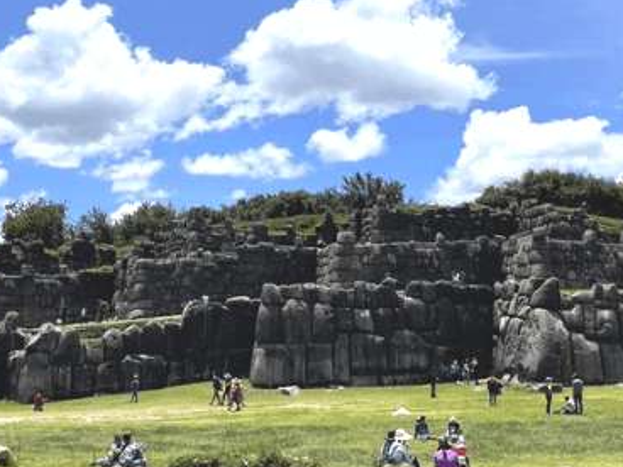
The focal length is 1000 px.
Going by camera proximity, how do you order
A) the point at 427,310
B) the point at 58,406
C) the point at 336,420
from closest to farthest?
the point at 336,420, the point at 58,406, the point at 427,310

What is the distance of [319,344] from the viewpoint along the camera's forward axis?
58.3 meters

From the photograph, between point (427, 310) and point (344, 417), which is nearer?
point (344, 417)

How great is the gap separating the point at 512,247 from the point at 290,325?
20964 millimetres

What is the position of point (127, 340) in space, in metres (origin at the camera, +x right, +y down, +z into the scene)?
(-10.69, 6.25, 57.88)

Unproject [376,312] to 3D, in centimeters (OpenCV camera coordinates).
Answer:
(389, 474, 6049)

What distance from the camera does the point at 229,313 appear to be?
61454 millimetres

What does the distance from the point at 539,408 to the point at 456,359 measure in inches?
706

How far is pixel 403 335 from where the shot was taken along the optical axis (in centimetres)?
6072

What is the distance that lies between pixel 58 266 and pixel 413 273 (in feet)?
91.5

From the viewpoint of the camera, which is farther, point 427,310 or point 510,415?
point 427,310

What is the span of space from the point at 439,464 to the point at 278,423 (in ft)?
56.0

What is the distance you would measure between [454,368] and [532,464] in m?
31.5

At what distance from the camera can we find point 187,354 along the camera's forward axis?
197 ft

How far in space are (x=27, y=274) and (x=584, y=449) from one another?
4819cm

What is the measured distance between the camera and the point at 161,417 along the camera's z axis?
44198 millimetres

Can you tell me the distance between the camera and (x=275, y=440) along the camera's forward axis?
35291 millimetres

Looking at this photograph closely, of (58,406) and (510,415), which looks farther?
(58,406)

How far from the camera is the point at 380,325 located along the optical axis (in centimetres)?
6040

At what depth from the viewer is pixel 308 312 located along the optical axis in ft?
191

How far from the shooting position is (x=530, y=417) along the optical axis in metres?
40.7

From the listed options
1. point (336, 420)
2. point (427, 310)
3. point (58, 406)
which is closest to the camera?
point (336, 420)

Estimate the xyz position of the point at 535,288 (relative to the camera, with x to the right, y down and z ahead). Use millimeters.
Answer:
(13270, 3258, 59870)
